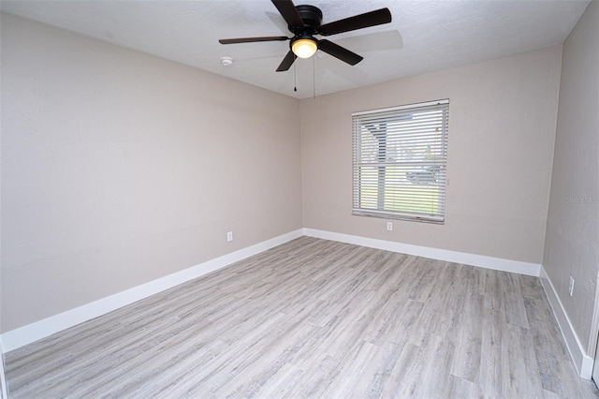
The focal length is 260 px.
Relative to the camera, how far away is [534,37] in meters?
2.44

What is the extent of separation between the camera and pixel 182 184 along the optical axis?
297cm

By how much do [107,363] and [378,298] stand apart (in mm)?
2255

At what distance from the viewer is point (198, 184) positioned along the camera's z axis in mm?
3143

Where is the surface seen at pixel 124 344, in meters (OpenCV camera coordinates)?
(-1.35, 1.11, 2.01)

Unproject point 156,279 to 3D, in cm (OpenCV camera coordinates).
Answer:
(-152, 85, 280)

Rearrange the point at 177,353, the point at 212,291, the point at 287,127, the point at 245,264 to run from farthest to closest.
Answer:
1. the point at 287,127
2. the point at 245,264
3. the point at 212,291
4. the point at 177,353

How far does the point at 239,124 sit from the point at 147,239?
1837 millimetres

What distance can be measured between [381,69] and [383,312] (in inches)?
109

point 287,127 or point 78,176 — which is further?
point 287,127

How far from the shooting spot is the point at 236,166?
3.57m

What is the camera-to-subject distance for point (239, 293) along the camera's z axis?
2.74 metres

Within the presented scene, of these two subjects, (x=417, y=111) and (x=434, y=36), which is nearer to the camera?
(x=434, y=36)

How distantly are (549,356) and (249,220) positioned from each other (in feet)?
10.7

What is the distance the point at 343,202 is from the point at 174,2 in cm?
333

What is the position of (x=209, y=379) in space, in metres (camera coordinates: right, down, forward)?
(-0.57, 1.13, 1.65)

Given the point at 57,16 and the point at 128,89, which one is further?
the point at 128,89

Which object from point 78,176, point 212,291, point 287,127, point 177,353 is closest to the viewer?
point 177,353

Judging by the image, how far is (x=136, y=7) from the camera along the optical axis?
188 cm

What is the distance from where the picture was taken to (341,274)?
3139 millimetres

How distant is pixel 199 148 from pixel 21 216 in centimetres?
164

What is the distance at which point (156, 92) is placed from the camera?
2.70 m

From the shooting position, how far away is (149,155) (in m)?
2.68
